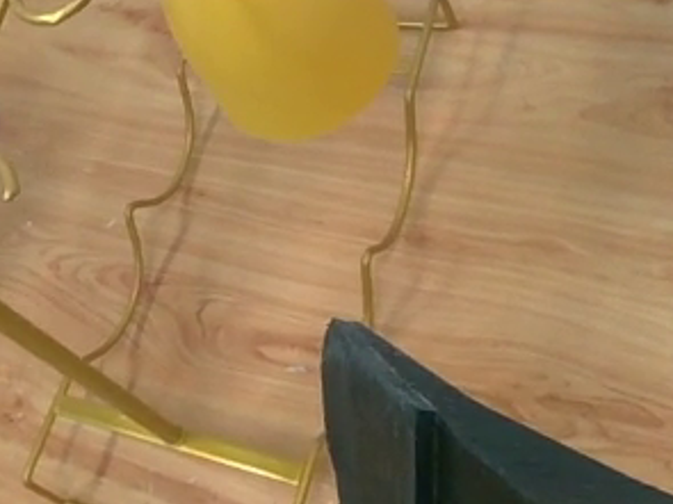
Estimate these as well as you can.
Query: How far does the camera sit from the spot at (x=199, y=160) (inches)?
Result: 24.6 in
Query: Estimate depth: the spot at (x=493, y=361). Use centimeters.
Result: 52.7 cm
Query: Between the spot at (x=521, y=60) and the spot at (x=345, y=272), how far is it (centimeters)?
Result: 15.9 cm
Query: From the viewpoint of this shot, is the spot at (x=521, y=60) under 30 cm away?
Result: No
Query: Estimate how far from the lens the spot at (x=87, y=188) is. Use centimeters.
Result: 64.1 cm
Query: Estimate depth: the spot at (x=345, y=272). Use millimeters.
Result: 567 mm
